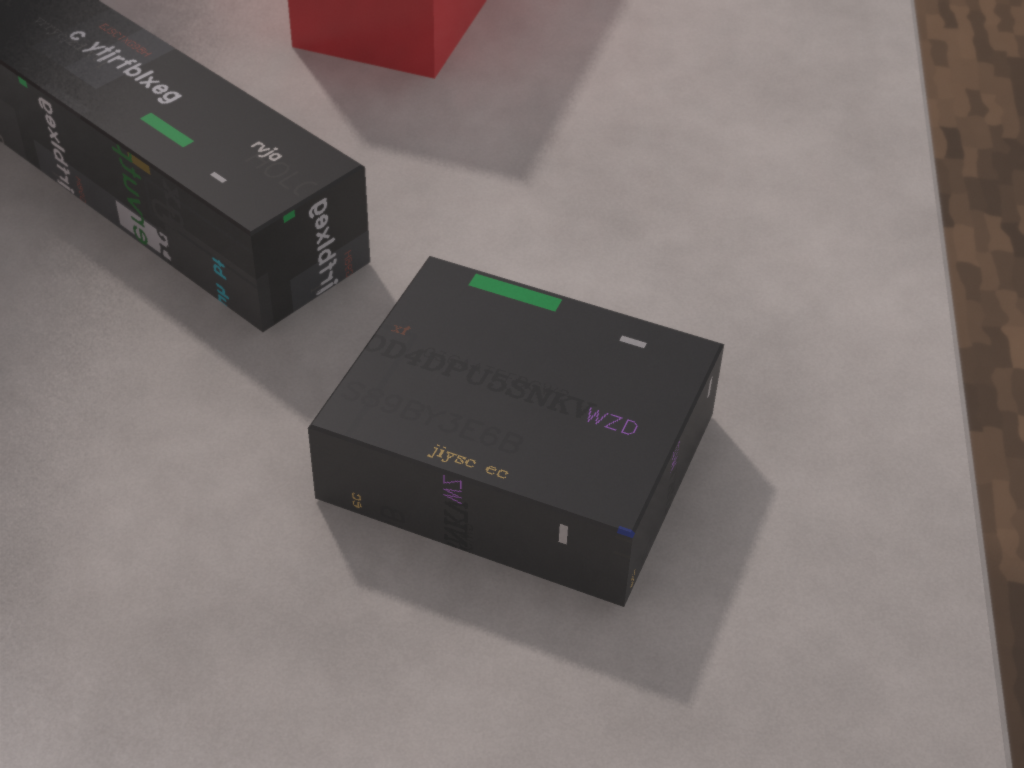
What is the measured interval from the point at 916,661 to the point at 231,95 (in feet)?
0.82

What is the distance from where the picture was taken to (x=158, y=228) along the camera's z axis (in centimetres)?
45.4

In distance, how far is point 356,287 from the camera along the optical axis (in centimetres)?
45.7

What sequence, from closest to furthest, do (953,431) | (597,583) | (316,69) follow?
(597,583) < (953,431) < (316,69)

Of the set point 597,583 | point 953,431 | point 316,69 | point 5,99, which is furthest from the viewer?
point 316,69

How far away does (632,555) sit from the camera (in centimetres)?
36.6

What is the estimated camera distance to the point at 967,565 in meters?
0.39

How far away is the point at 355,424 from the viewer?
38.1 cm

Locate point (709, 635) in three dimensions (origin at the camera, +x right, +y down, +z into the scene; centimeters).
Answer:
(4.7, 6.0, 37.4)

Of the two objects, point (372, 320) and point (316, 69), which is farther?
point (316, 69)

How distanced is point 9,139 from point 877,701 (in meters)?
0.32

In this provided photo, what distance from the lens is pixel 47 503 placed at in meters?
0.40

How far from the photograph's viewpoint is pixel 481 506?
374mm

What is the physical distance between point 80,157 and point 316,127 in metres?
0.08

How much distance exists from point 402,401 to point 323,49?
19.8cm

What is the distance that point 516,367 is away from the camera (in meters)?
0.40

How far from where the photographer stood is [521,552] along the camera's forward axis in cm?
38.0

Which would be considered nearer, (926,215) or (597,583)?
(597,583)

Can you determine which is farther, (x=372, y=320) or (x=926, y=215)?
(x=926, y=215)

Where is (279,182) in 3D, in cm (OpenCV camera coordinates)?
(-6.4, -5.6, 43.2)

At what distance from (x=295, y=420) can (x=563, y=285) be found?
92 millimetres

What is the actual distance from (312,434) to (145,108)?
0.13 meters

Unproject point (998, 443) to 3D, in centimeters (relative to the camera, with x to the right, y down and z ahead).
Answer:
(44.2, 5.4, 141.5)
